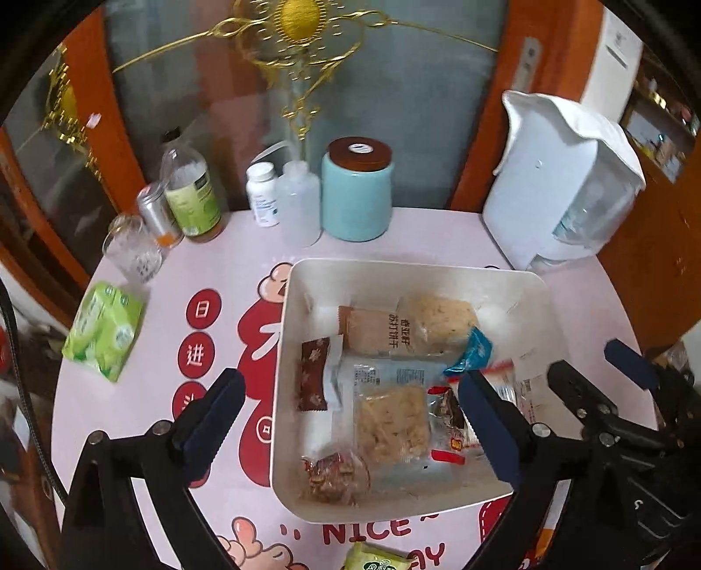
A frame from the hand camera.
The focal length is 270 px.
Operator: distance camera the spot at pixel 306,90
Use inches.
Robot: 12.1 inches.
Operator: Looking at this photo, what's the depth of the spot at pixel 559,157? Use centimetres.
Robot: 23.3 centimetres.
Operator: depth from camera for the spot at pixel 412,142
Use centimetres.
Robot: 40.5 centimetres.
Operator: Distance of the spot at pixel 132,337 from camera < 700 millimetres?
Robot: Yes.
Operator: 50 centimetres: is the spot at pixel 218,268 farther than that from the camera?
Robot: No.
